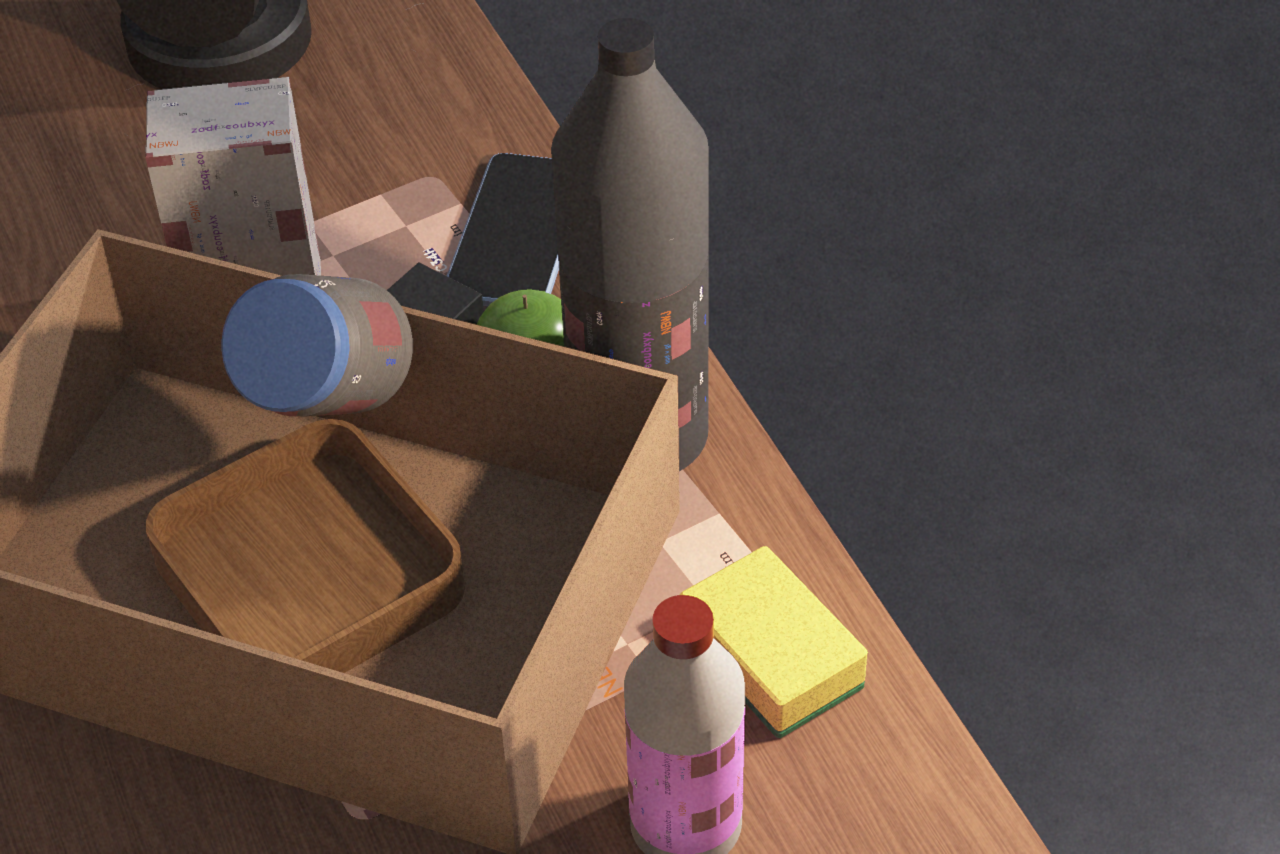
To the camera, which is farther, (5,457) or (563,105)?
(563,105)

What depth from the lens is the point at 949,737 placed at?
127.5cm

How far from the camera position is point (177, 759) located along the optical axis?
4.188 ft

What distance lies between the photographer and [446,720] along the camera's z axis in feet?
3.79

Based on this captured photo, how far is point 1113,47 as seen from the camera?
2.97 meters

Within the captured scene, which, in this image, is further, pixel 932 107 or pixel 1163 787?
pixel 932 107

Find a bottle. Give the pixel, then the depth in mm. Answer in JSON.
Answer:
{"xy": [684, 735], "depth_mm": 1129}

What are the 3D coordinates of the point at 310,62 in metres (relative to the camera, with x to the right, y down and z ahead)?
(-0.247, -0.273, 1.699)

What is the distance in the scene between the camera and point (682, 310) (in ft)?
4.31

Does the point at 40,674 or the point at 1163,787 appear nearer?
the point at 40,674

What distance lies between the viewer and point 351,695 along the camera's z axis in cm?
117.0

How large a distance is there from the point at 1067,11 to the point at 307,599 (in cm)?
195.9

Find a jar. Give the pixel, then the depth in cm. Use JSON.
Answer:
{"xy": [317, 345], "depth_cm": 125.3}

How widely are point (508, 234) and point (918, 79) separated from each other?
58.56 inches

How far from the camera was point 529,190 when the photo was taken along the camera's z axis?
1.58m

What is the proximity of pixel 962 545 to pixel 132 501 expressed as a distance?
1.20 meters

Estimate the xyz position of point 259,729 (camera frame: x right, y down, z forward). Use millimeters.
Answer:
(-206, 164, 1230)

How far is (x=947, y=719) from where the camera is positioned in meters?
1.28

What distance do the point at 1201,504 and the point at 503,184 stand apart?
1128 millimetres
